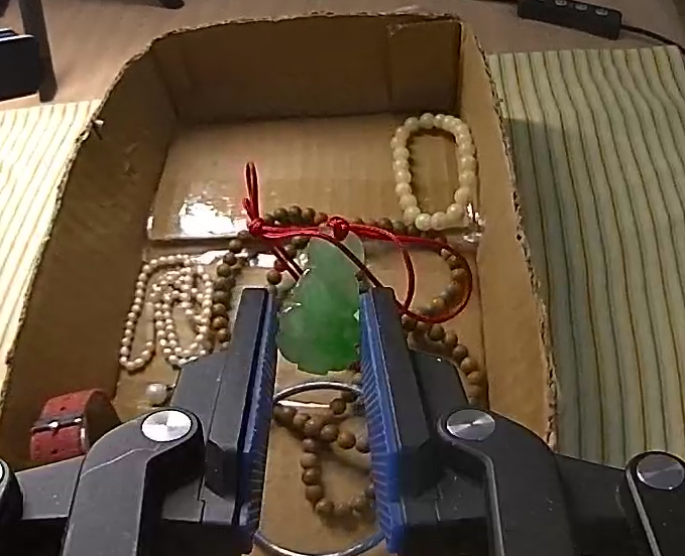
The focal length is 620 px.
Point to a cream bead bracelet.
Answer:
(430, 173)

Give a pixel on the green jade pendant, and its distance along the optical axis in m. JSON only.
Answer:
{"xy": [321, 322], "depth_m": 0.126}

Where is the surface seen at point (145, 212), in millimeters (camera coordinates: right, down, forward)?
(-96, -30, 293)

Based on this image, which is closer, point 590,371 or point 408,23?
point 590,371

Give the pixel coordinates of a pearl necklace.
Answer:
(169, 309)

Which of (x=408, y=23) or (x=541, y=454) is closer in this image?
(x=541, y=454)

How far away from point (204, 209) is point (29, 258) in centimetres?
10.1

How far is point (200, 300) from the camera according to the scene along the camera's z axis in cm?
27.0

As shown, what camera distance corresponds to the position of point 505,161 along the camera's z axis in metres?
0.22

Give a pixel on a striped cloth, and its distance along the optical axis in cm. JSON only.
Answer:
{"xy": [632, 183], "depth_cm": 28.0}

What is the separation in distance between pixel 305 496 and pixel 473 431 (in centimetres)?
15.4

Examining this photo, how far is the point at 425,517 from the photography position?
0.07 m

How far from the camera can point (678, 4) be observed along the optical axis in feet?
2.83

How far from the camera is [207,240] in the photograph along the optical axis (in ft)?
0.94

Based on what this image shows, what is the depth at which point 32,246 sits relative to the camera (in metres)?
0.30

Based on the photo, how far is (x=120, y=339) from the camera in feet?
0.86

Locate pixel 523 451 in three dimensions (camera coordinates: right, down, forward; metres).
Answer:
(0.024, 0.024, 0.080)

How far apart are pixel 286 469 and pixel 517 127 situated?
0.663 feet

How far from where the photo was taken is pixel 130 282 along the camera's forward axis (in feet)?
0.91

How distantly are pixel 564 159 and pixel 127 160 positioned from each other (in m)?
0.21

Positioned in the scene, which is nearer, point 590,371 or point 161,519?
point 161,519
